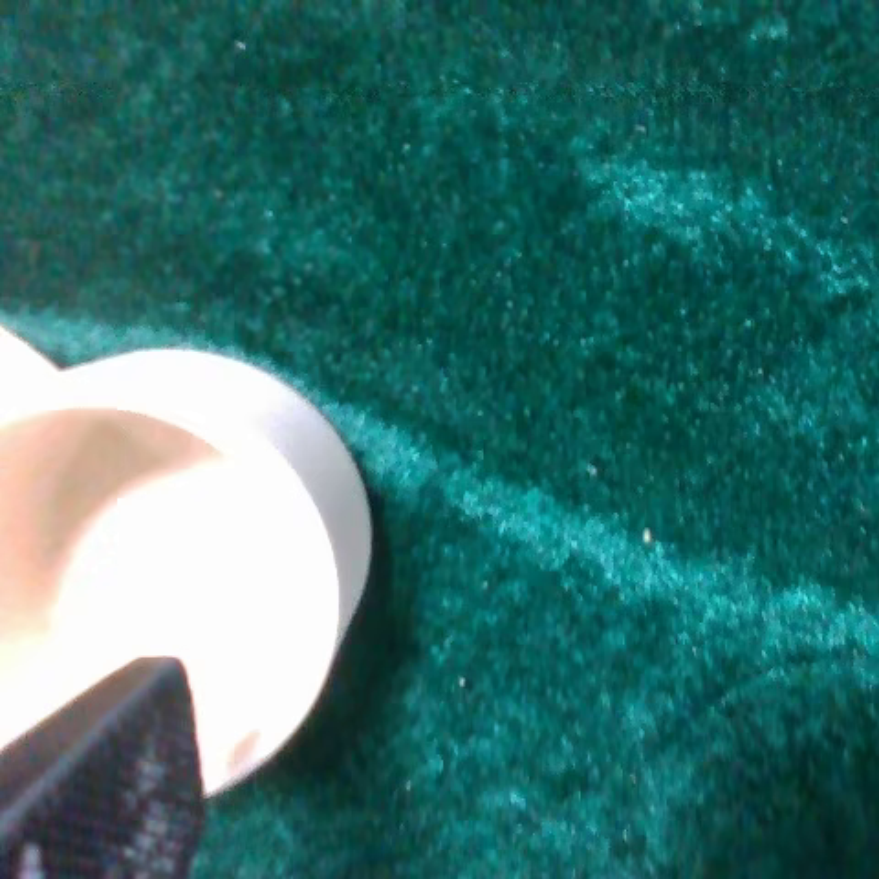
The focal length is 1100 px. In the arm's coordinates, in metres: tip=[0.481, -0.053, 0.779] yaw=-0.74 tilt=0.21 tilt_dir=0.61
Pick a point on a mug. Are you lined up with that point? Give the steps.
Mug: at (185, 511)
Spot straight below the gripper: (593, 573)
Error right in the picture ≈ -0.061 m
Error up in the picture ≈ 0.013 m
Picture right, in the arm's axes = (cos(yaw), sin(yaw)) = (cos(-0.74), sin(-0.74)) = (0.738, -0.674)
Picture up, in the arm's axes = (-sin(yaw), cos(yaw)) = (0.674, 0.738)
Move = error right × picture right + error up × picture up = -0.061 × (0.738, -0.674) + 0.013 × (0.674, 0.738) = (-0.036, 0.051) m
New position = tip + move = (0.481, -0.053) + (-0.036, 0.051) = (0.445, -0.002) m
Length of the move = √((-0.036)² + 0.051²) = 0.062 m
Lined up (within 0.02 m)? 0.062 ≥ 0.02, so no
